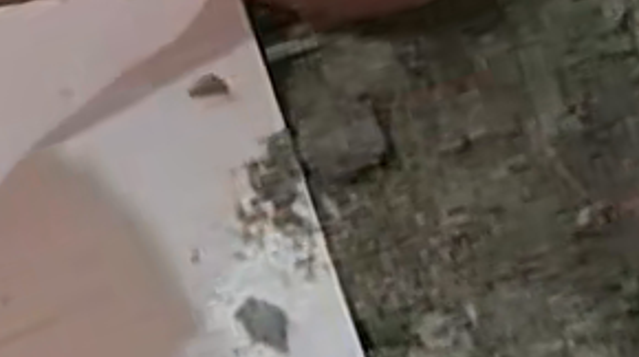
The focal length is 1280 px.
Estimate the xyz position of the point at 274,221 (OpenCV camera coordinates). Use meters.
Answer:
(-0.017, 0.016, 0.475)

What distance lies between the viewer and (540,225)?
1.649 feet

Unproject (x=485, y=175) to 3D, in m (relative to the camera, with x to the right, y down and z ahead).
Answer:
(0.063, -0.001, 0.500)

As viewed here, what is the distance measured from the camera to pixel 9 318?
461 mm

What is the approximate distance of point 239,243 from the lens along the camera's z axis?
47.3cm

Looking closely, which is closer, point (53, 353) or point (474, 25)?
point (53, 353)

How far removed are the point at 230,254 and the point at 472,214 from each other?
0.310ft

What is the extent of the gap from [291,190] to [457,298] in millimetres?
74

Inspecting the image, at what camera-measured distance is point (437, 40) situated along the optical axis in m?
0.51

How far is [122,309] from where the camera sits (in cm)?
46.5

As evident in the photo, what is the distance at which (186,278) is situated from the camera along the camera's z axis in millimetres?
468

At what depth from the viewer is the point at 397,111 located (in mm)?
497

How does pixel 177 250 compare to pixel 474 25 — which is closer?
pixel 177 250

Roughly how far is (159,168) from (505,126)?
0.14 metres

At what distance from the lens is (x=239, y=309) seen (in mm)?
466

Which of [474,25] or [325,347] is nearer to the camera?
[325,347]

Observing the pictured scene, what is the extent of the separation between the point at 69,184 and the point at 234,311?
0.261 feet

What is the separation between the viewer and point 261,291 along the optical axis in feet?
1.53

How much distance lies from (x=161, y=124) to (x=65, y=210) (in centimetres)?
4.9

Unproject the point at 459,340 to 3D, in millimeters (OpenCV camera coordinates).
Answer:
(52, 60, 480)
